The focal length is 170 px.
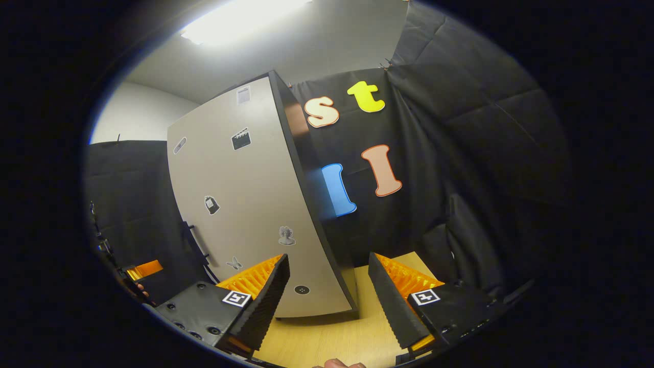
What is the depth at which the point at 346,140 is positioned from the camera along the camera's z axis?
0.779 meters

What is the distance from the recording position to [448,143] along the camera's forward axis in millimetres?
522

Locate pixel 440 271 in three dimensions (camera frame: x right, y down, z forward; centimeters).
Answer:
(63.8, 53.8, 64.9)

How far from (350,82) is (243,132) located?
807 mm

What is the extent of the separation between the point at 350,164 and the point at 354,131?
0.199 metres

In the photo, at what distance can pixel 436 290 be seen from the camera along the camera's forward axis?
6.1cm

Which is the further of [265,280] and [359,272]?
[359,272]

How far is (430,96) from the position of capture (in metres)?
0.480

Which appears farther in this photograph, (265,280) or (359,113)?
(359,113)

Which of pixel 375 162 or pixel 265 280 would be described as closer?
pixel 265 280

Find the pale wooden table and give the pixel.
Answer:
(332, 339)

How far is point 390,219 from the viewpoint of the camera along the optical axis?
79.7 cm

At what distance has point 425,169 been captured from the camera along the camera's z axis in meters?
0.703

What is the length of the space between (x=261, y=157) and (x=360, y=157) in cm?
59.6

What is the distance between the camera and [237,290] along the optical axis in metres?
0.072

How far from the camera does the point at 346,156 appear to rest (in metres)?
0.785

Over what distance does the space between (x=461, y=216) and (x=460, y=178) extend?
0.209 meters

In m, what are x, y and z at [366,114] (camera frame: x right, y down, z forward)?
(0.197, -0.433, 0.760)
